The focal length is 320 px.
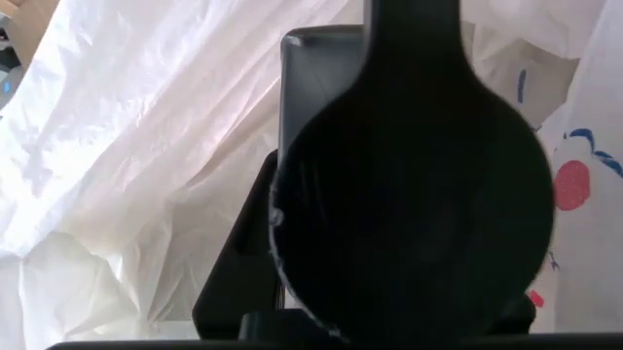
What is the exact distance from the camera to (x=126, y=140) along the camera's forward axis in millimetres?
155

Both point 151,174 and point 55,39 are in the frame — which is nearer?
point 55,39

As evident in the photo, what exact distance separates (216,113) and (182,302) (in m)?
0.120

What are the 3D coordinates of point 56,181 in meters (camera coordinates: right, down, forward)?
(-0.122, 0.003, 0.152)

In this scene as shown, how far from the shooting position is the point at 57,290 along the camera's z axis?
178 mm

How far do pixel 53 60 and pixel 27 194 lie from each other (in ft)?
0.222

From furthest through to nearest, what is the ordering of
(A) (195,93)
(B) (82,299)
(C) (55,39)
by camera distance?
(B) (82,299) > (A) (195,93) > (C) (55,39)

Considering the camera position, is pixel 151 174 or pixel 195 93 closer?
pixel 195 93

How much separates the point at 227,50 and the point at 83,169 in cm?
9.1

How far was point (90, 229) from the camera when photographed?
18.9cm

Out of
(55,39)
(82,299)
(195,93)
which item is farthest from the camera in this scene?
(82,299)

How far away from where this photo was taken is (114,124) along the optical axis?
0.146 m

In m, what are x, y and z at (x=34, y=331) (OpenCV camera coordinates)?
(-0.142, 0.081, 0.164)

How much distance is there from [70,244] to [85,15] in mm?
131

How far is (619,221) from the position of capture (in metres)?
0.126

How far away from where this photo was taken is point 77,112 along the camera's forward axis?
5.38 inches

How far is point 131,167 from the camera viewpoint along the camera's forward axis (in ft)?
0.562

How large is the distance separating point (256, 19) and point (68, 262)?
0.174m

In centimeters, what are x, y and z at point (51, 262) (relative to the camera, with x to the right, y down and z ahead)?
(-14.7, 5.0, 17.9)

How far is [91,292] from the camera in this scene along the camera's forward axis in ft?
0.615

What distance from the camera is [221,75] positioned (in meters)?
0.158

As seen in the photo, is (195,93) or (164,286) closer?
(195,93)

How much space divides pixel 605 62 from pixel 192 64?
0.561 feet
